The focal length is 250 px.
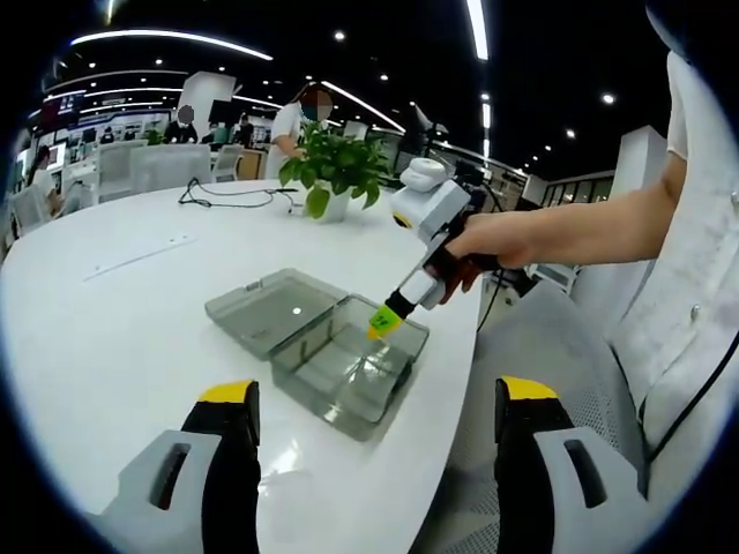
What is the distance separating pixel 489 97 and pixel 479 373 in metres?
4.632

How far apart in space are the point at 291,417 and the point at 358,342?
0.139 m

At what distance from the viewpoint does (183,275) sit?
31.0cm

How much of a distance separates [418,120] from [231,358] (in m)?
2.140

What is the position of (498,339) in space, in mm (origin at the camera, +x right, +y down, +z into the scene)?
(195, 101, 337)

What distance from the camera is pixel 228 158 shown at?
2.211 meters

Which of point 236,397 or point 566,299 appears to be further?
point 566,299

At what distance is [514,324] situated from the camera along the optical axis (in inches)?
12.89

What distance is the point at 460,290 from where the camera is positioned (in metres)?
0.551

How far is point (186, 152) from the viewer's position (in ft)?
2.537

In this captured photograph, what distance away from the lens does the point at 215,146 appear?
2.571 m

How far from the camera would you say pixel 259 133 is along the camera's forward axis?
3994 mm

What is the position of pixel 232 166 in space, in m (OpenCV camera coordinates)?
(-1.702, -1.310, 2.359)

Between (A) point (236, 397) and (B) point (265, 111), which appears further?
(B) point (265, 111)

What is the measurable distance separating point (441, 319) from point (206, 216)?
0.644 m

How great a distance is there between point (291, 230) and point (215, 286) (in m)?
0.321

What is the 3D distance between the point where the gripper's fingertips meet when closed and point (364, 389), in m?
0.144

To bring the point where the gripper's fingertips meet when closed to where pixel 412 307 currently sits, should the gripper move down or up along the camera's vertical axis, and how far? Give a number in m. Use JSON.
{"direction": "up", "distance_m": 0.028}

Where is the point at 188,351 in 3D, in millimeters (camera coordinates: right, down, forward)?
(-208, 85, 204)

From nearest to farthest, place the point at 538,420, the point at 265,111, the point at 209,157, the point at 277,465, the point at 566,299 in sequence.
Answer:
the point at 538,420 → the point at 277,465 → the point at 566,299 → the point at 209,157 → the point at 265,111

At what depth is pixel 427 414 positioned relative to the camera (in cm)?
23.0

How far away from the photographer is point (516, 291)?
8.827ft

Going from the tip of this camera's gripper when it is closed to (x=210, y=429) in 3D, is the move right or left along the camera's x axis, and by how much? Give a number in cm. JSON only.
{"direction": "left", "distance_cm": 5.9}

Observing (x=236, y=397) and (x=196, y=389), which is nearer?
(x=236, y=397)

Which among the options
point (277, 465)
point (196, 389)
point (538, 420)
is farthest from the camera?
point (196, 389)

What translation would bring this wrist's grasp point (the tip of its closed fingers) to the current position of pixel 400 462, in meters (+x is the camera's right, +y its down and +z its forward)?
(0.020, 0.112, 0.057)

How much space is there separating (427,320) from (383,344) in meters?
0.116
